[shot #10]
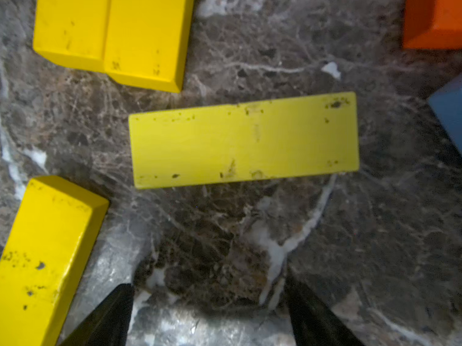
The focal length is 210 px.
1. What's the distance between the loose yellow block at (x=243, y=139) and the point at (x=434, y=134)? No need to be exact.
88 mm.
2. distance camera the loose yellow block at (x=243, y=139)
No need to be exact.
82 mm.
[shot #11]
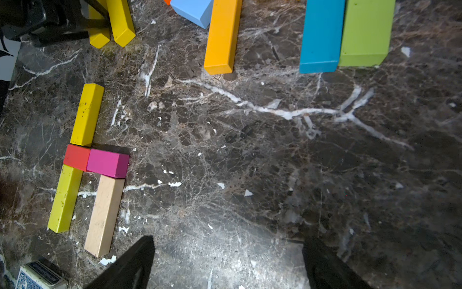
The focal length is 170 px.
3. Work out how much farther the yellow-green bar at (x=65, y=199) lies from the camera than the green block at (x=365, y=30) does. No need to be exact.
100 mm.
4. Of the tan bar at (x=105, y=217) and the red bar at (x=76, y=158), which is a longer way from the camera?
The red bar.
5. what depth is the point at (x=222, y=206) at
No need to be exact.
164 mm.
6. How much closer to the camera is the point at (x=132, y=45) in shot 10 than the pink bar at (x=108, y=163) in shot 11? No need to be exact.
133 mm.
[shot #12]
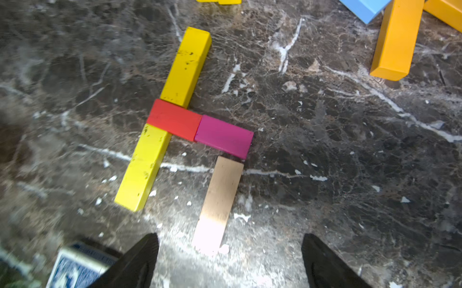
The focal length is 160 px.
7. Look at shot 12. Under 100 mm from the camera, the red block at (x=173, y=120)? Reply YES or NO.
NO.
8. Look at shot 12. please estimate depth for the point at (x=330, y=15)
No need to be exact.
196 mm.
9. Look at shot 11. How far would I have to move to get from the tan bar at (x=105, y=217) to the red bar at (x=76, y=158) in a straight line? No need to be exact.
103 mm.
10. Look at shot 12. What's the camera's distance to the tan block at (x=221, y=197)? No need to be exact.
170 mm.
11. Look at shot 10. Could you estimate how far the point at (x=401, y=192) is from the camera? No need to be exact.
103 mm.
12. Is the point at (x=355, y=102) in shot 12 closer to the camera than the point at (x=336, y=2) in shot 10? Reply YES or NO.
NO.
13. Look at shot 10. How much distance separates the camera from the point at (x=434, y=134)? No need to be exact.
103 mm.
